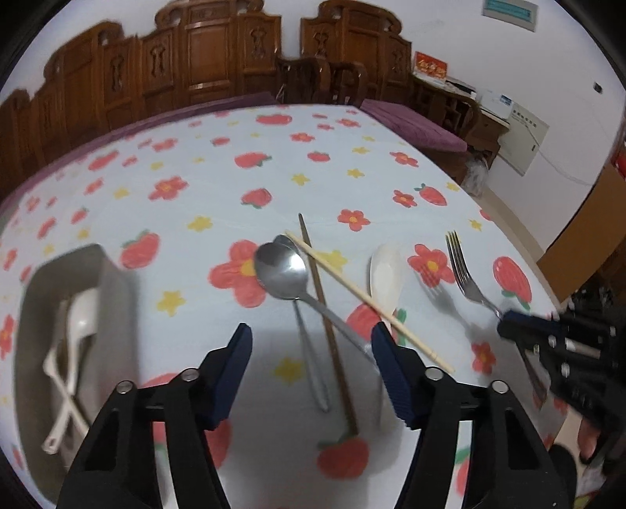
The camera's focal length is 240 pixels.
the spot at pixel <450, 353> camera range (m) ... 0.173
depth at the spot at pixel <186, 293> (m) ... 0.182
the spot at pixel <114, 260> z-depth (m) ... 0.189
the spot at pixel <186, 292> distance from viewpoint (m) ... 0.182
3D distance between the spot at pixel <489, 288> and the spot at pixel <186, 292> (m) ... 0.311
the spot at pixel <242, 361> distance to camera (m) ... 0.094
